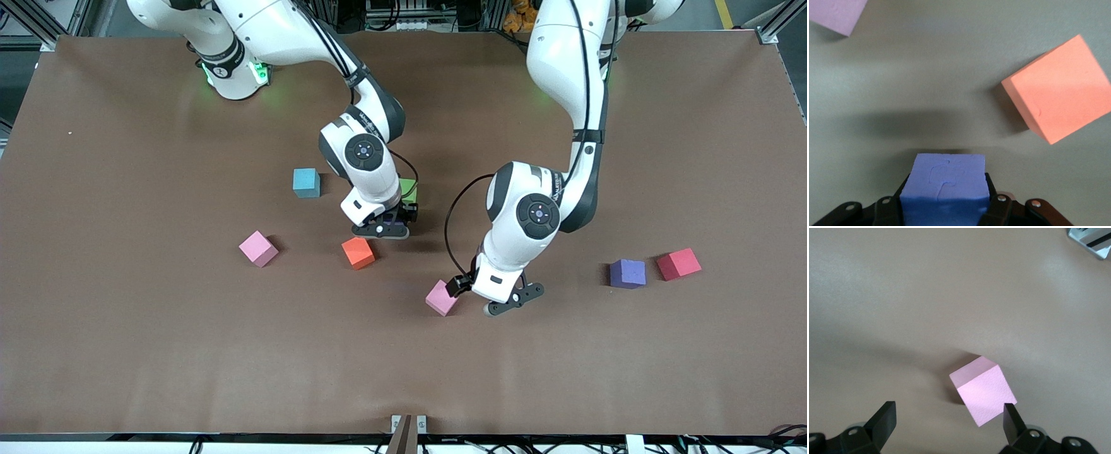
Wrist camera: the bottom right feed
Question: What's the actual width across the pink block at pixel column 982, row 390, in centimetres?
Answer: It's about 6.0 centimetres across.

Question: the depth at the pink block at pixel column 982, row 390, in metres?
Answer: It's 0.226 metres away.

